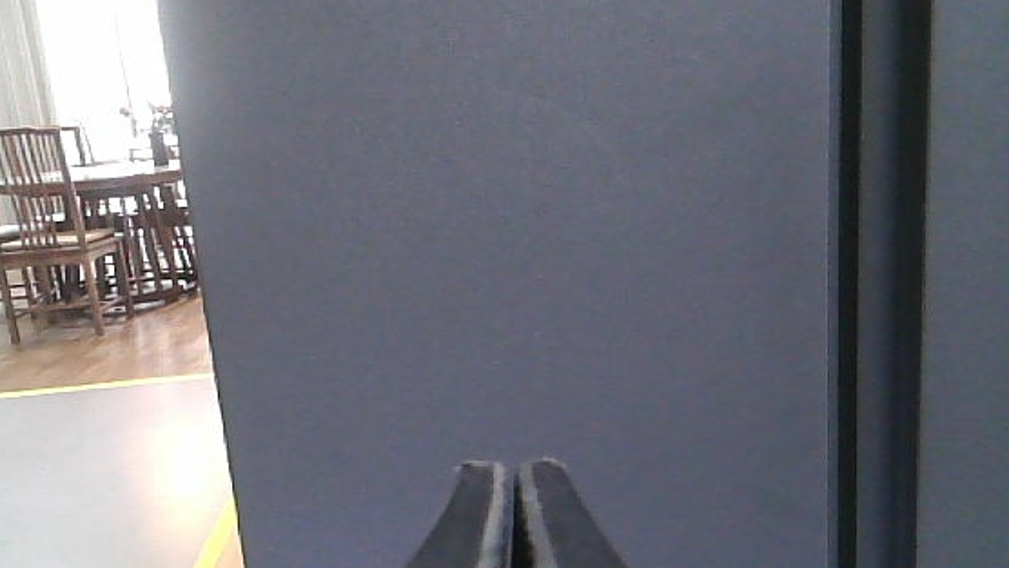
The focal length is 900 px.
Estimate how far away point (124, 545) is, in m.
2.246
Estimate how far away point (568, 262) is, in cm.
53.6
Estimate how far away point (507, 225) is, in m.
0.527
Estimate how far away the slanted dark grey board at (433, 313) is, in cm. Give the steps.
Real span: about 36.9 cm
Edges: (209, 313), (830, 313)
Apparent span = 830 - 209 = 621 px
Depth = focal length * real span / apparent span = 900 * 36.9 / 621 = 53.5 cm
